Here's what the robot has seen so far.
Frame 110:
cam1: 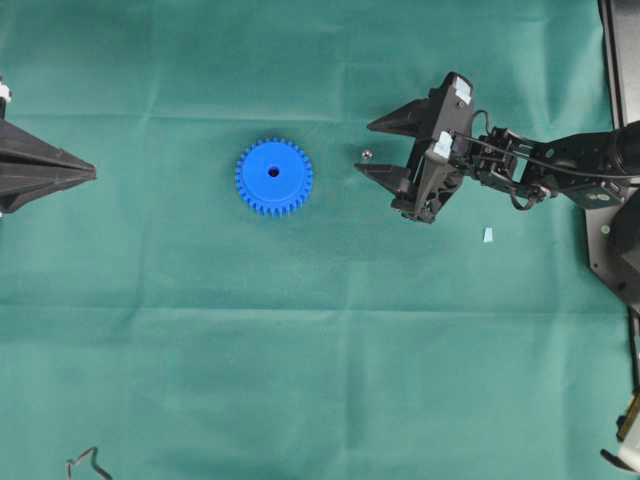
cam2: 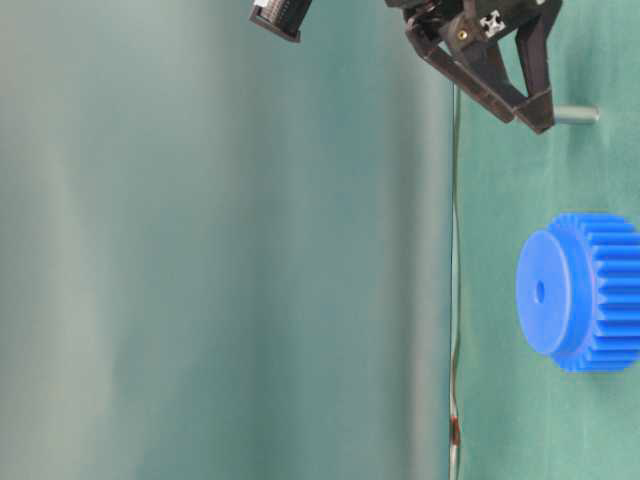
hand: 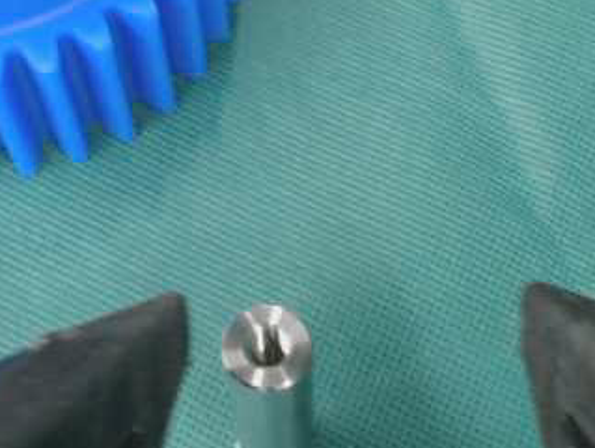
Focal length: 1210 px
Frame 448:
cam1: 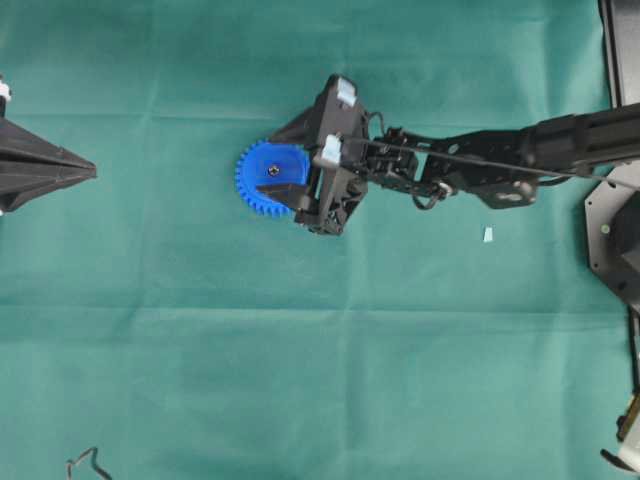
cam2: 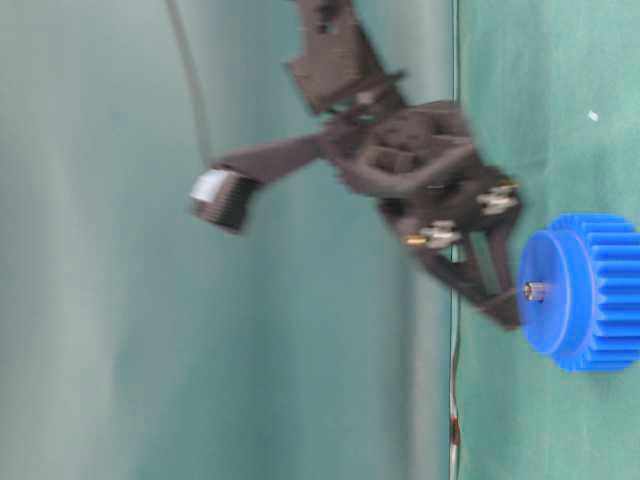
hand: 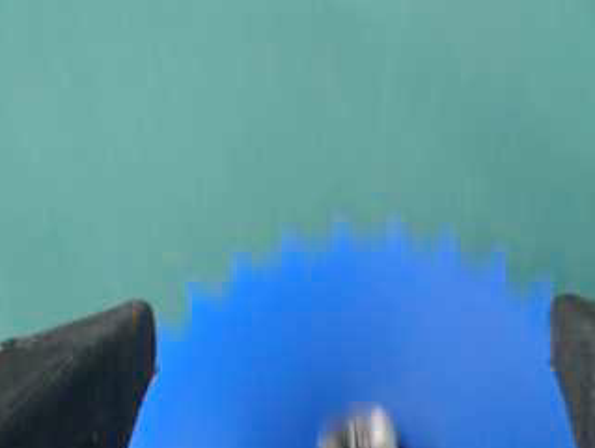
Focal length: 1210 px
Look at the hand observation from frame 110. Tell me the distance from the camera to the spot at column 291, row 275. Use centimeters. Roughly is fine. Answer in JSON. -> {"answer_cm": 21}
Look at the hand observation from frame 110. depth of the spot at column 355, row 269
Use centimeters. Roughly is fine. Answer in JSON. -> {"answer_cm": 21}
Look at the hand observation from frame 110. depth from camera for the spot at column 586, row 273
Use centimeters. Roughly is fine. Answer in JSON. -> {"answer_cm": 21}
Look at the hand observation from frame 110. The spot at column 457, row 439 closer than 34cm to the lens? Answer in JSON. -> {"answer": true}
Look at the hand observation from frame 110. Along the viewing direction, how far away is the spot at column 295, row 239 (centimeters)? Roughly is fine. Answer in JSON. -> {"answer_cm": 21}
